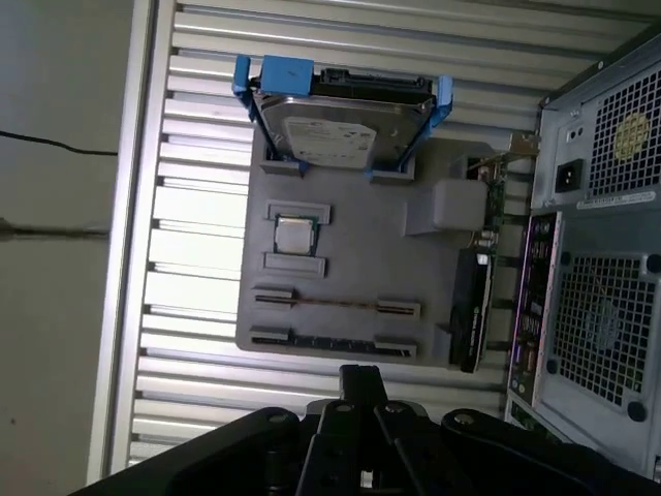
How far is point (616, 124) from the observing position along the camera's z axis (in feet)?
0.949

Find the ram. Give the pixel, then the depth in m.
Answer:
(336, 302), 0.366 m

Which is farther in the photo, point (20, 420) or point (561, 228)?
point (20, 420)

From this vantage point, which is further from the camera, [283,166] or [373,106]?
[283,166]

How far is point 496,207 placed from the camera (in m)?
0.297

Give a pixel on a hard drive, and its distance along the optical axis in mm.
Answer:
(341, 128), 256 mm

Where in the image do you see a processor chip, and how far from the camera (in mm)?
(294, 236), 358 mm

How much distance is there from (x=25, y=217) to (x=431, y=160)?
125.4cm

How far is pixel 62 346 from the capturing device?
1159mm

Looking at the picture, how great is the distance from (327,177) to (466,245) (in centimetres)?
13.8

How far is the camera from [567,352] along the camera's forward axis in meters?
0.289

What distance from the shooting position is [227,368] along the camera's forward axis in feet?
1.226

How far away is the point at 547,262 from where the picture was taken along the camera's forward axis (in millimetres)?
327

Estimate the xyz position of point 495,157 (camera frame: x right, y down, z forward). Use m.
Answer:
(0.110, -0.063, 0.271)

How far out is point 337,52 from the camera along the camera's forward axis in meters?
0.371

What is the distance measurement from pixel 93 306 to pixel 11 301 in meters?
0.235

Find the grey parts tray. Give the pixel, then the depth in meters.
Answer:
(351,259), 0.366 meters

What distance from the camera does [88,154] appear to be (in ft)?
3.804

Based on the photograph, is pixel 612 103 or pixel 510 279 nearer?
pixel 612 103

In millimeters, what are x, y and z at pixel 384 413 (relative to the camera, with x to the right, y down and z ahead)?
(15, 44, 111)

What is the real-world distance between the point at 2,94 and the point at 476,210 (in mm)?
1443
